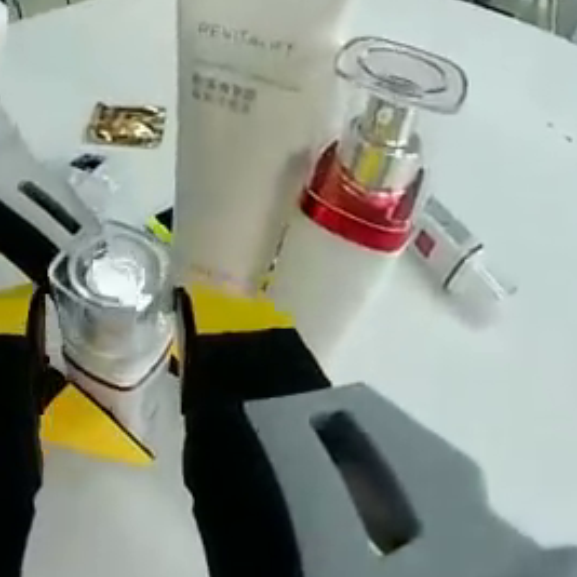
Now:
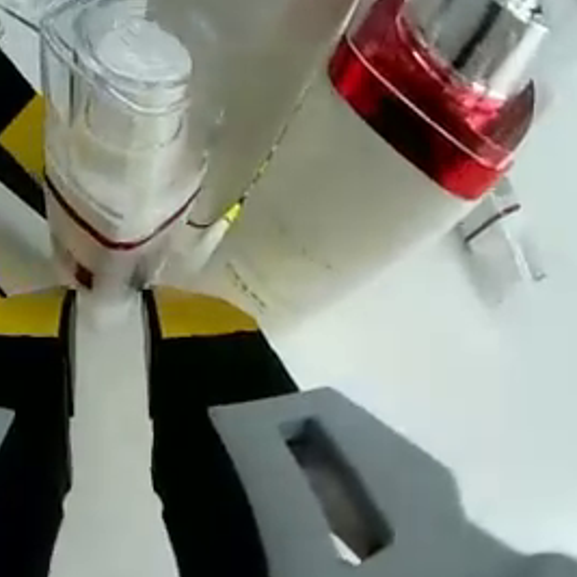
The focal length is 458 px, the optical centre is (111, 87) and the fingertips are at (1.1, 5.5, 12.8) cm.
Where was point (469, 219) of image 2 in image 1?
[437, 268]
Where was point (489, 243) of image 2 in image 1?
[463, 280]
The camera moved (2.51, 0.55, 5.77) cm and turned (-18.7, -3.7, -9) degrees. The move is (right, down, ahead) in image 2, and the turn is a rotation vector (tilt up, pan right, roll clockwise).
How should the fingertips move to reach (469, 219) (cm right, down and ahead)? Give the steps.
In image 1: (437, 268)
Lens distortion: too large to triangulate
Depth ≈ 16.8 cm
Right of the camera ≈ 17.7 cm
Down from the camera ≈ 6.6 cm
From the fingertips = (right, down, depth) − fingertips = (17.7, 6.6, 16.8) − (1.1, 5.5, 12.8) = (16.6, 1.1, 4.0) cm
If I closed now, would that point be between the fingertips? no
